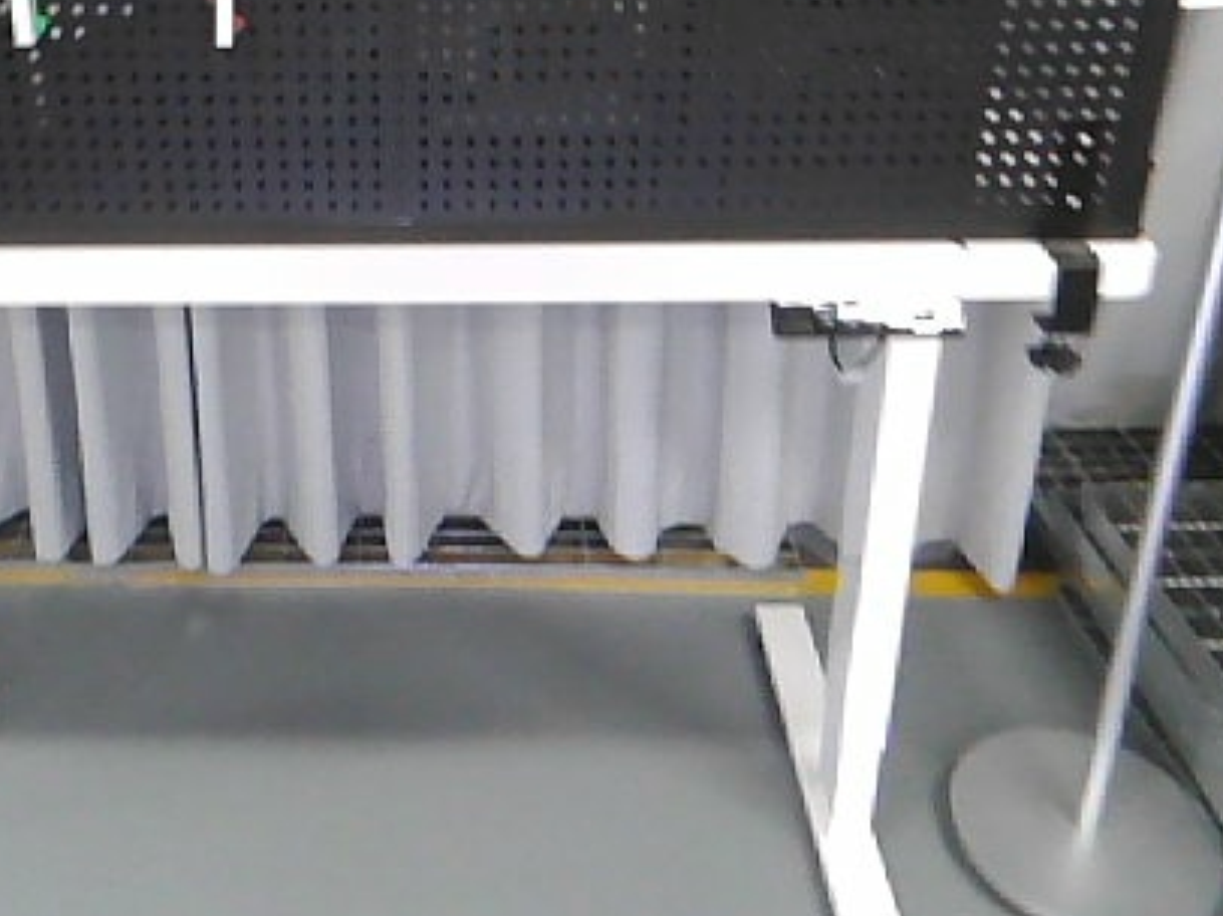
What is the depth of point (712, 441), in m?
1.978
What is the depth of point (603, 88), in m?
0.981
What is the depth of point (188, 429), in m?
1.878
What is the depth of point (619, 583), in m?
2.009
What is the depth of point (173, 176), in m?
1.004
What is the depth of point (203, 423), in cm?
187.4
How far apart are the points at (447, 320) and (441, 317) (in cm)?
1.2
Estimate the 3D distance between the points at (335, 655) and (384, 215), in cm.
103.2
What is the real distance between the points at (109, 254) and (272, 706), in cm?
94.7
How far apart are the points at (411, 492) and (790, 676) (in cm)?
52.8
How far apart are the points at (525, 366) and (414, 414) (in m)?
0.158
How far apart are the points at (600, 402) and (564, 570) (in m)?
0.258
